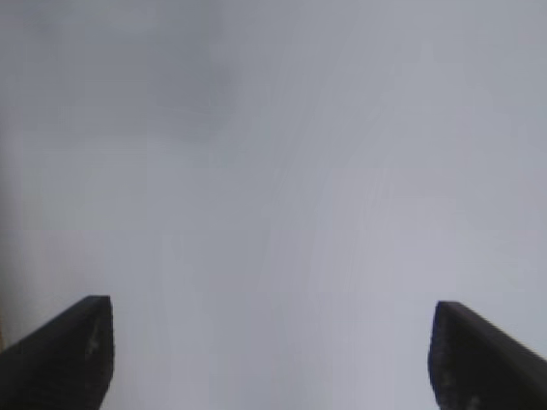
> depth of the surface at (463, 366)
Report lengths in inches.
The camera is 4.1 inches from the surface at (463, 366).
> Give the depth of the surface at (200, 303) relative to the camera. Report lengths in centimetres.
It's about 30.9 centimetres away.
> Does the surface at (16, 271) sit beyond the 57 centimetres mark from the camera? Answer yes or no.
no
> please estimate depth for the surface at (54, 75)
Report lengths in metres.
It's about 0.295 metres away.
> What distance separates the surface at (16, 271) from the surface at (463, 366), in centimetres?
Approximately 27.9 centimetres.
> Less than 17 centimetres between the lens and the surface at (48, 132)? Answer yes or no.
no
